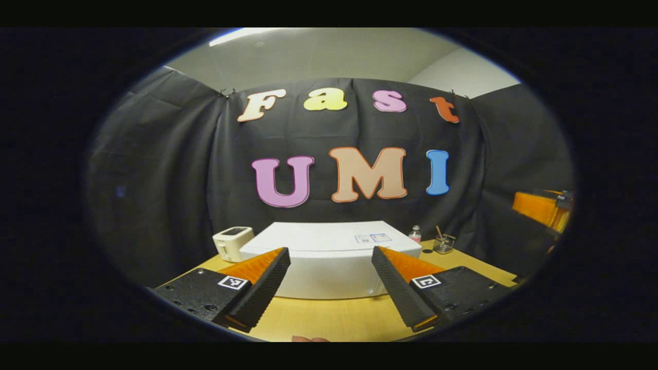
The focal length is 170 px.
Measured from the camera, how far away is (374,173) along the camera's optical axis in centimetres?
70.5

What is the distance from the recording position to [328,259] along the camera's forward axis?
30.4 cm

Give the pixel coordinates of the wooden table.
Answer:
(334, 321)

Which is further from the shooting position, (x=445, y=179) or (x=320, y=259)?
(x=445, y=179)

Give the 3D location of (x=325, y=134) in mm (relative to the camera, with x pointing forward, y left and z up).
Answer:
(705, 15, 274)

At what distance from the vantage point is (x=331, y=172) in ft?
2.32

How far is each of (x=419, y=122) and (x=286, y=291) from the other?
3.235 ft

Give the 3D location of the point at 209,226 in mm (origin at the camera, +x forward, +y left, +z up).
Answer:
(712, 664, -246)

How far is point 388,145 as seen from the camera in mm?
708

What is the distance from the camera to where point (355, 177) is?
703 millimetres

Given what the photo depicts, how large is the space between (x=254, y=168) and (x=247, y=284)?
2.417ft

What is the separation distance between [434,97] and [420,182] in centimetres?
62.9

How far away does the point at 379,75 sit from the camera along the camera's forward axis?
3.642 ft

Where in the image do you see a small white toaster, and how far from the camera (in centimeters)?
(231, 243), 53.3 centimeters

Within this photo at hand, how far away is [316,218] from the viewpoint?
0.71 meters

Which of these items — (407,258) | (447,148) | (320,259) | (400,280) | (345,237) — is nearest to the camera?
(400,280)

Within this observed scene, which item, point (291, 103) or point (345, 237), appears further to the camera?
point (291, 103)

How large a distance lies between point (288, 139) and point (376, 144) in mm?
405

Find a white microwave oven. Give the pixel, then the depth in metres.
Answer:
(329,259), 0.304 metres

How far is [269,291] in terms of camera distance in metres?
0.08
